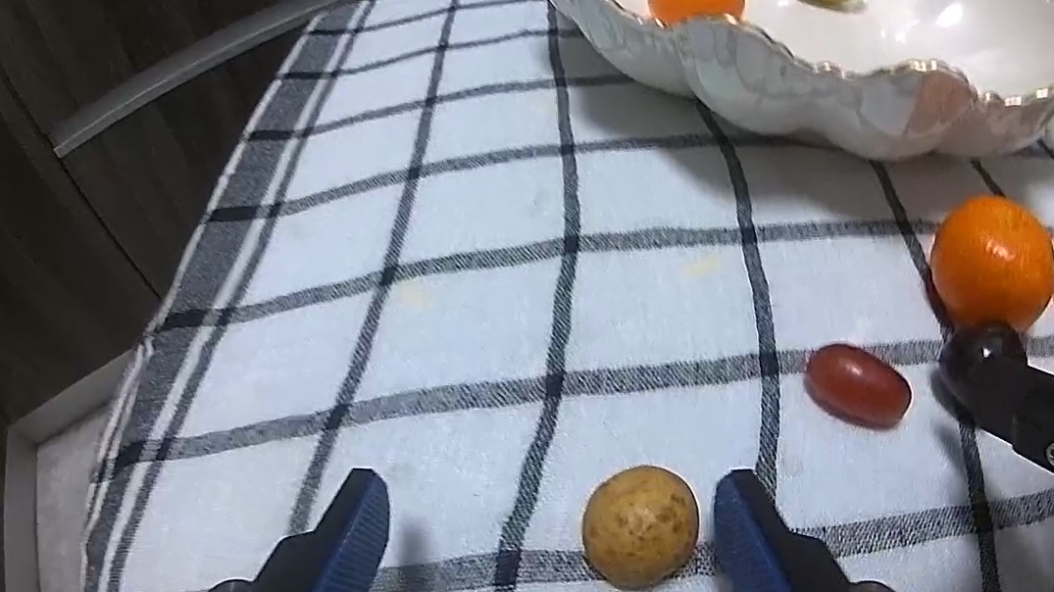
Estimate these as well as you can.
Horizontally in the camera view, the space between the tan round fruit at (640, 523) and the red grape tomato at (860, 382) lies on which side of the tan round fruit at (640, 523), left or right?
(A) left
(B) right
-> (B) right
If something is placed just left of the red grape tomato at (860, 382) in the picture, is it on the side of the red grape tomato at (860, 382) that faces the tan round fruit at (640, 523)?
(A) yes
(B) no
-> (A) yes
